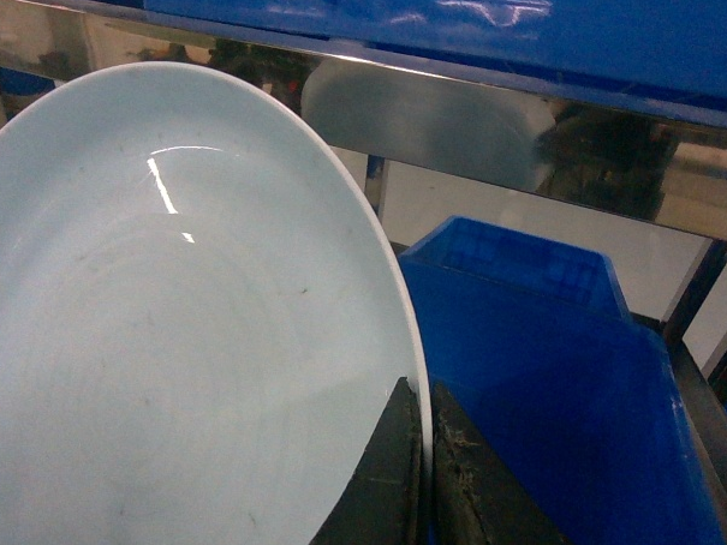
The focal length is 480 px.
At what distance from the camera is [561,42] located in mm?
198

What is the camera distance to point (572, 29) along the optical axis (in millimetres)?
194

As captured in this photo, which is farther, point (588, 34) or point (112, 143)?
point (588, 34)

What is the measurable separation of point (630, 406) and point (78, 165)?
21.67 inches

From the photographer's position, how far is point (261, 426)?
0.119 m

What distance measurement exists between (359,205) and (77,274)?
0.342 feet

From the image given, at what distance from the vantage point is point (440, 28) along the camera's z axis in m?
0.219

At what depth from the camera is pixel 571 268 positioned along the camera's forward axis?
99.4 centimetres

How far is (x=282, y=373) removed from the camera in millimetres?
120

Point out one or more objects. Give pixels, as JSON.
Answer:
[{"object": "blue tray", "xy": [547, 396]}]

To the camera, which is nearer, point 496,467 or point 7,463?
point 496,467

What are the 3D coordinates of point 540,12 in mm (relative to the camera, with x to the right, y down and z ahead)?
(72, -106, 197)

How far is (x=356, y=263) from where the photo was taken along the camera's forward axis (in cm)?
10.3

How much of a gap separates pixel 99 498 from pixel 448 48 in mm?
219

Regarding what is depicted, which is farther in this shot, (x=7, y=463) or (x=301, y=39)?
(x=301, y=39)

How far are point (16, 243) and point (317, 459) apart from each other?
0.122 m

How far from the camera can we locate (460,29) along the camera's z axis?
0.708ft

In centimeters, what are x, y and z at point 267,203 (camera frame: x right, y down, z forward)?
(-2.5, -1.8, 12.5)
